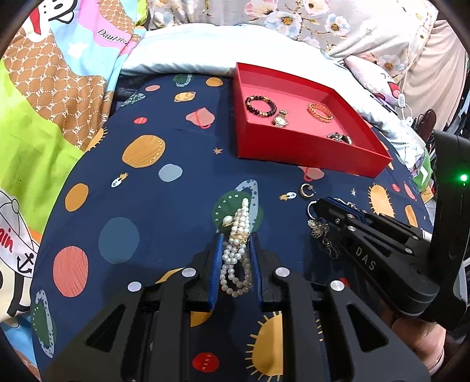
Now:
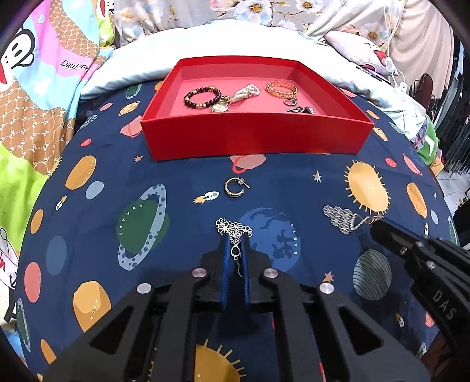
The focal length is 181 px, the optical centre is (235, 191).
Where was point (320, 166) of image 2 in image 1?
[354, 184]
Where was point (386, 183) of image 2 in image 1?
[392, 202]
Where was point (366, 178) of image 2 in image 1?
[380, 197]
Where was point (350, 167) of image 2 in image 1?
[371, 188]
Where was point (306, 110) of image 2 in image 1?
[344, 138]
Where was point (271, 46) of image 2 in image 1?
[303, 64]
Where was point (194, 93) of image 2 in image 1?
[252, 99]
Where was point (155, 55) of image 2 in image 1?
[201, 48]
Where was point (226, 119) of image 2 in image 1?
[312, 140]
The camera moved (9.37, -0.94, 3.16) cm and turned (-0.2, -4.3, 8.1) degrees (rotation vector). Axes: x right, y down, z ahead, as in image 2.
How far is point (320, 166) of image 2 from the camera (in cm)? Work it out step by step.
Same point in image 1: (354, 184)
Lens distortion: too large to triangulate
Depth by eye ≈ 17.0 cm
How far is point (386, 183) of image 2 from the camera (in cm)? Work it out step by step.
Same point in image 1: (392, 202)
Lens distortion: too large to triangulate
Depth by eye ≈ 16.5 cm
